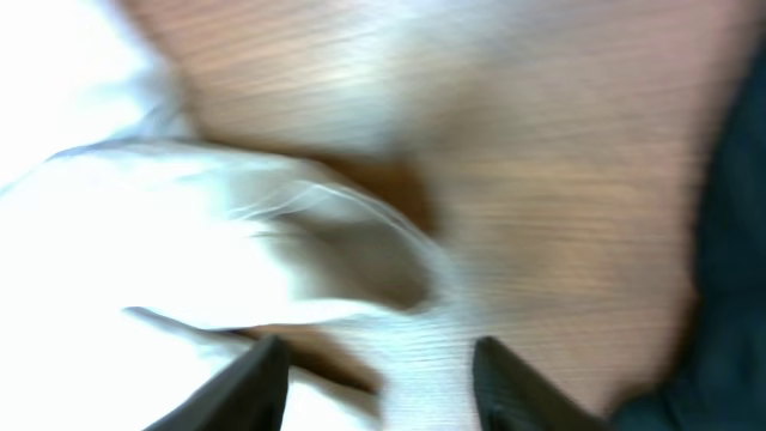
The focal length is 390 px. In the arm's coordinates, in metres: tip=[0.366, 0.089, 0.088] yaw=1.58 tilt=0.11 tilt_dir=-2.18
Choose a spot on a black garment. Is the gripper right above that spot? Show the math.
Black garment: pixel (711, 399)
Going straight down, the gripper lands at: (399, 219)
Offset right in the image ≈ 0.146 m
Offset up in the image ≈ -0.075 m
Image right, in the arm's axes = (cos(yaw), sin(yaw)) = (cos(1.58), sin(1.58)) = (-0.009, 1.000)
Image up, in the arm's axes = (-sin(yaw), cos(yaw)) = (-1.000, -0.009)
Move = offset right · image right + offset up · image up = 0.146 · (-0.009, 1.000) + (-0.075) · (-1.000, -0.009) = (0.074, 0.147) m
Target = tip + move = (0.366, 0.089) + (0.074, 0.147) = (0.440, 0.236) m
Distance to move = √(0.074² + 0.147²) = 0.165 m
Lined up (within 0.02 m)? 0.165 ≥ 0.02, so no
